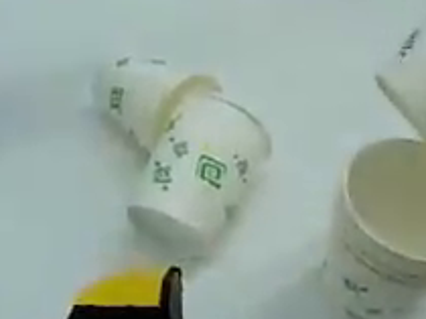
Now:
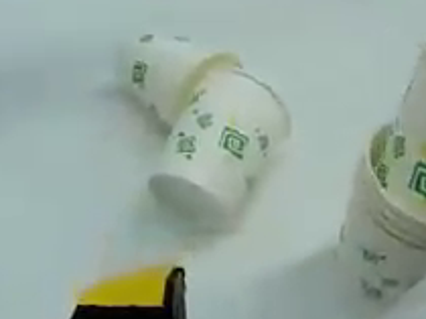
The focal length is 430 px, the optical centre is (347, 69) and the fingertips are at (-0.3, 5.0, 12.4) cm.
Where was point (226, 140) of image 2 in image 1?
[203, 170]
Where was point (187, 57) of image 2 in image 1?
[163, 81]
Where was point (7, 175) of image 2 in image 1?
out of view
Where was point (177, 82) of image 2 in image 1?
[153, 107]
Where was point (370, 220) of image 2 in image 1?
[348, 254]
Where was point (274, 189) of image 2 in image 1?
[257, 214]
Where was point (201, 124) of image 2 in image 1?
[177, 153]
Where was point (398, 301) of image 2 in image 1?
out of view
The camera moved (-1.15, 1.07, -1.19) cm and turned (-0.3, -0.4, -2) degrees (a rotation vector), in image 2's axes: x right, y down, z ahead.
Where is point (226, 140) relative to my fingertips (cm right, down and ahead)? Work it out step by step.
In image 1: (203, 170)
Lens distortion: too large to triangulate
Depth: about 23.9 cm
Right of the camera: about -6.9 cm
Down from the camera: about 4.1 cm
Offset = (right, down, depth) - fingertips = (-6.9, 4.1, 23.9) - (-0.3, 5.0, 12.4) = (-6.6, -0.9, 11.5) cm
Is that point where the fingertips would close? no
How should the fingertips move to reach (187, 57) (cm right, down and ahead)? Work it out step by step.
In image 1: (163, 81)
Lens distortion: too large to triangulate
Depth: about 27.7 cm
Right of the camera: about -10.8 cm
Down from the camera: about -0.8 cm
Offset = (right, down, depth) - fingertips = (-10.8, -0.8, 27.7) - (-0.3, 5.0, 12.4) = (-10.5, -5.8, 15.3) cm
Is that point where the fingertips would close? no
